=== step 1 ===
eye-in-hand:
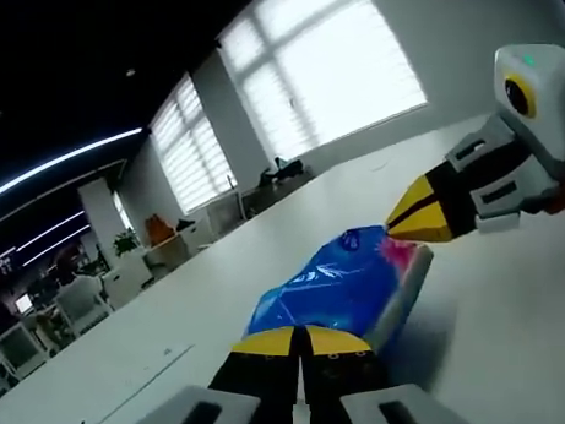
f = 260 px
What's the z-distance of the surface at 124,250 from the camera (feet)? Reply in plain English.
Its depth is about 10.4 feet.
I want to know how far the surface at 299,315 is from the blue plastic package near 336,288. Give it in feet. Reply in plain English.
0.1 feet or so.
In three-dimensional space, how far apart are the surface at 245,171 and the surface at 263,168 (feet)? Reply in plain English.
I get 1.0 feet.
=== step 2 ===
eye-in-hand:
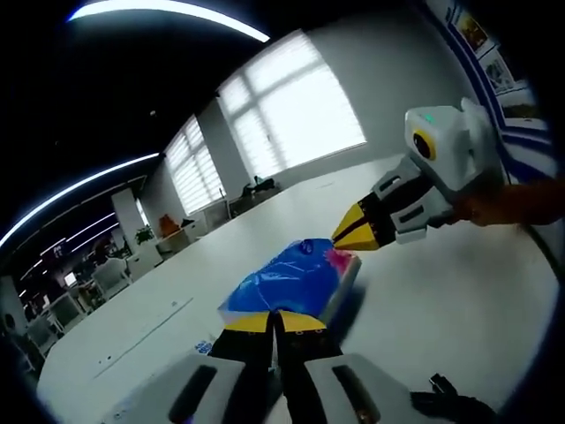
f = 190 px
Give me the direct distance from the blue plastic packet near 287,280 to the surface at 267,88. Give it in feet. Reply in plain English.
Around 9.4 feet, point to point.
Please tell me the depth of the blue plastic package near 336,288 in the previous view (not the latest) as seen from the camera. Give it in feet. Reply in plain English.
The camera is 0.5 feet from the blue plastic package near 336,288 in the previous view (not the latest).
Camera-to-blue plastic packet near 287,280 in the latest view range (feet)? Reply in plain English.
The camera is 0.5 feet from the blue plastic packet near 287,280 in the latest view.
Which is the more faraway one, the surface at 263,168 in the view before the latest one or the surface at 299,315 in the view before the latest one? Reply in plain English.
The surface at 263,168 in the view before the latest one lies farther out.
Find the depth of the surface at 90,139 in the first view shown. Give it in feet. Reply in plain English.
Roughly 11.6 feet from the viewpoint.
